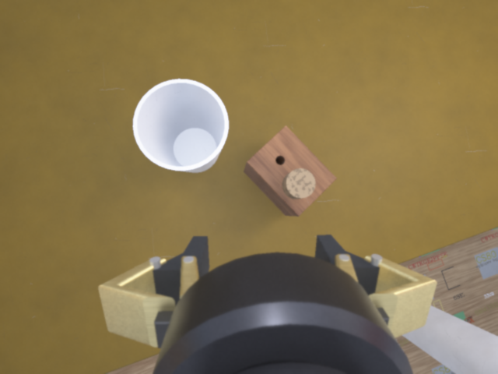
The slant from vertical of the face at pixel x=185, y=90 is 8 deg.
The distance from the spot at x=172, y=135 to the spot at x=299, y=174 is 6.1 inches.
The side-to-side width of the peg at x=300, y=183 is 1.1 inches.
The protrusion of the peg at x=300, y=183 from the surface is 0.8 inches.
